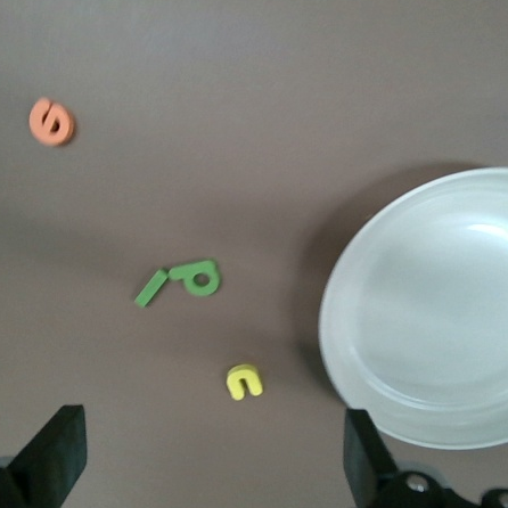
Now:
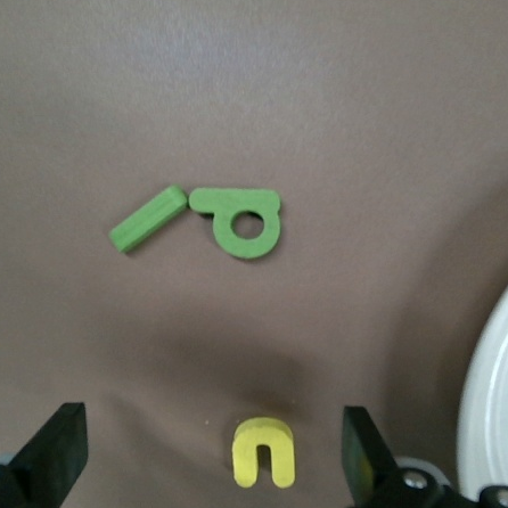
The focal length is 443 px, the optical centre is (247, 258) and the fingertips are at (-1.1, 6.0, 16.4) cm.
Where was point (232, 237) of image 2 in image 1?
[196, 287]
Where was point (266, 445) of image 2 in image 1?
[243, 378]
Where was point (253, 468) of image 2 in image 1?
[240, 390]
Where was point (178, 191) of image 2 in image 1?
[162, 272]
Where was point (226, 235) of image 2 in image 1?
[192, 287]
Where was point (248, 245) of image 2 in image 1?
[205, 289]
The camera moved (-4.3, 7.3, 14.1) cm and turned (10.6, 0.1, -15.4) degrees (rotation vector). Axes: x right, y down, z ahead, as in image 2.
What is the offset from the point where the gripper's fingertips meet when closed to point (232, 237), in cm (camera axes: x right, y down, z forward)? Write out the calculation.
Match in image 1: (196, 287)
Lens distortion: small
Without the rotation = (196, 287) rotated by (-10.6, -0.1, 15.4) degrees = (177, 355)
Parallax in y = 355 - 237 = 118 px
Pixels from centre = 355 - 258 = 97 px
Depth = (focal length * move down - pixels from centre * move ahead) / parallax = (443 * 7.3 - 97 * 14.1) / 118 = (3233.9 - 1367.7) / 118 = 1866.2 / 118 = 15.8 cm
Right of the camera = (x - centre x) * depth / focal length = (232 - 247) * 15.8 / 443 = -0.5 cm
Down from the camera = (y - centre y) * depth / focal length = (237 - 258) * 15.8 / 443 = -0.7 cm
Offset = (right, down, depth) - fingertips = (-0.5, -0.7, 15.8) - (-1.1, 6.0, 16.4) = (0.6, -6.7, -0.6) cm
Would the fingertips close on that exact spot? no
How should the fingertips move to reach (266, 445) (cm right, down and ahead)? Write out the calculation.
Match in image 1: (243, 378)
Lens distortion: small
Without the rotation = (243, 378) rotated by (-10.6, -0.1, 15.4) degrees = (196, 465)
Parallax in x = 196 - 266 = -70 px
Pixels from centre = 196 - 247 = -51 px
Depth = (focal length * move right - pixels from centre * move ahead) / parallax = (443 * (-4.3) - (-51) * 14.1) / (-70) = (-1904.9 - (-719.1)) / (-70) = -1185.8 / (-70) = 16.9 cm
Right of the camera = (x - centre x) * depth / focal length = (266 - 247) * 16.9 / 443 = 0.7 cm
Down from the camera = (y - centre y) * depth / focal length = (445 - 258) * 16.9 / 443 = 7.1 cm
Offset = (right, down, depth) - fingertips = (0.7, 7.1, 16.9) - (-1.1, 6.0, 16.4) = (1.8, 1.1, 0.5) cm
Would the fingertips close on that exact spot? maybe
